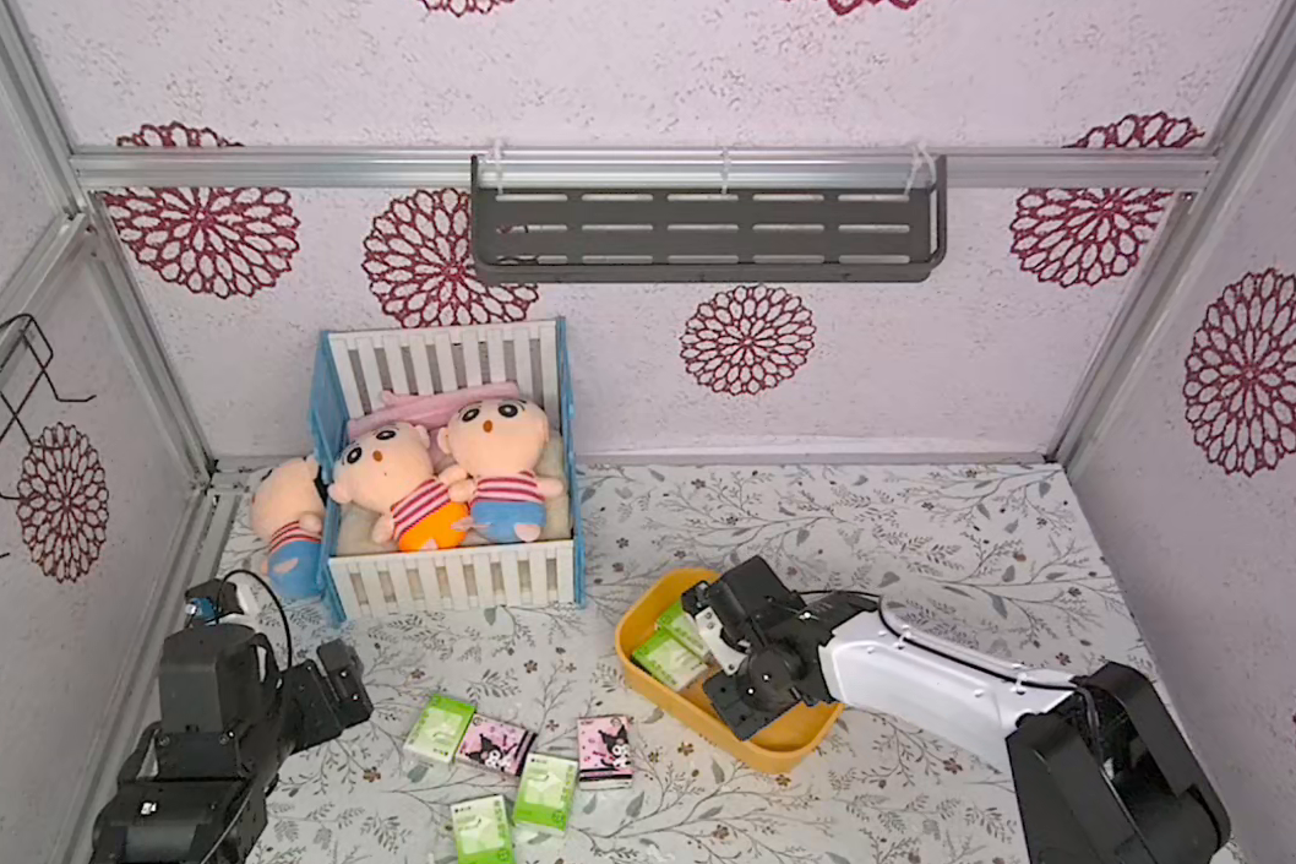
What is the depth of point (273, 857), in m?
0.90
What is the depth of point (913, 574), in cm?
112.6
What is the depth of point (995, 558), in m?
1.14
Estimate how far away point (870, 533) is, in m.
1.16
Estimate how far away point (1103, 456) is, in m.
1.22
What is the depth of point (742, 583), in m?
0.77
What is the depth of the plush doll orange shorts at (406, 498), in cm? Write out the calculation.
True size ≈ 11.0 cm
Edges: (372, 532), (439, 464)
Size in the image = √((439 - 372)² + (532 - 464)²) = 95 px
Focal length ≈ 910 px
Depth = focal length · true size / size in the image = 910 · 11.0 / 95 = 105.4 cm
